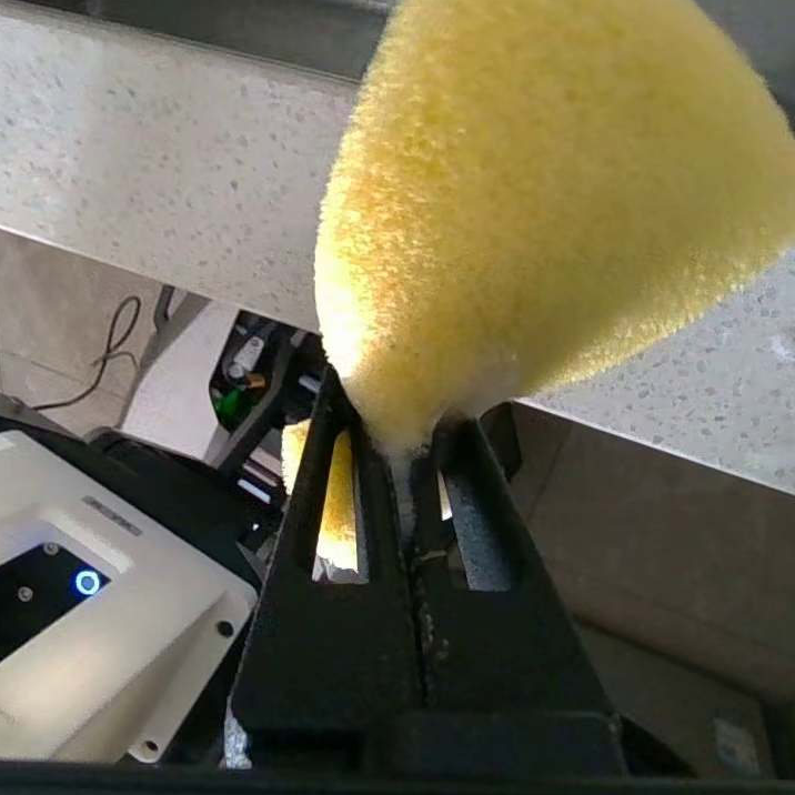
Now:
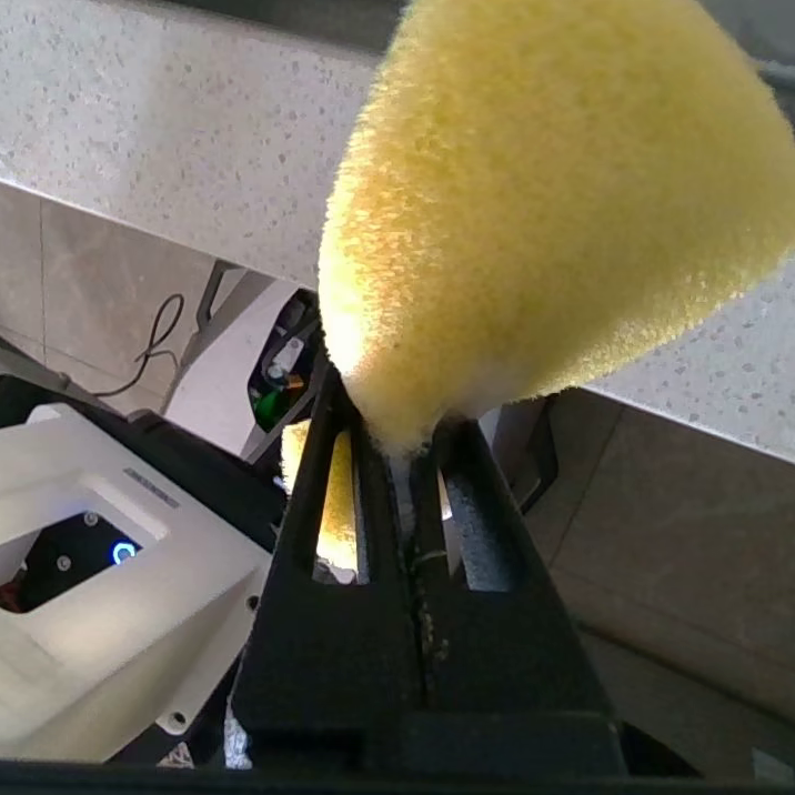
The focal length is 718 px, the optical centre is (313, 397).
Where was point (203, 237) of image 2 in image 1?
[155, 264]
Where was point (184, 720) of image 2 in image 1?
[157, 747]
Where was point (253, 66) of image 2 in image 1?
[200, 90]
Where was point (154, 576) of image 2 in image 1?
[118, 617]
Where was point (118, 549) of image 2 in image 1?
[81, 577]
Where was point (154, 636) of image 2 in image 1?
[121, 683]
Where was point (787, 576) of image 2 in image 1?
[744, 552]
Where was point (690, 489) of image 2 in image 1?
[649, 471]
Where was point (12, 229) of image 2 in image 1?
out of view
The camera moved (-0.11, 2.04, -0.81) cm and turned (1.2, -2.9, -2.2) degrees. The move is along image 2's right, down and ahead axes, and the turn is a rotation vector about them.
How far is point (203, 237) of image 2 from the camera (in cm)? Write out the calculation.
Match in image 1: (155, 264)
Lens distortion: small
Corrected for the turn = (155, 264) rotated by (-1.2, 2.9, 2.2) degrees = (198, 276)
Disparity in y = 276 - 237 = 39 px
Pixels from centre = 276 - 397 = -121 px
Depth = (focal length × move down - pixels from centre × move ahead) / disparity = (718 × 2.04 - (-121) × (-0.81)) / 39 = (1464.72 - 98.01) / 39 = 1366.71 / 39 = 35.0 cm
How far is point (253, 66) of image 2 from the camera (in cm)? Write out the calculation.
Match in image 1: (200, 90)
Lens distortion: small
Corrected for the turn = (200, 90) rotated by (-1.2, 2.9, 2.2) degrees = (249, 106)
Disparity in y = 106 - 66 = 40 px
Pixels from centre = 106 - 397 = -291 px
Depth = (focal length × move down - pixels from centre × move ahead) / disparity = (718 × 2.04 - (-291) × (-0.81)) / 40 = (1464.72 - 235.71) / 40 = 1229.01 / 40 = 30.7 cm
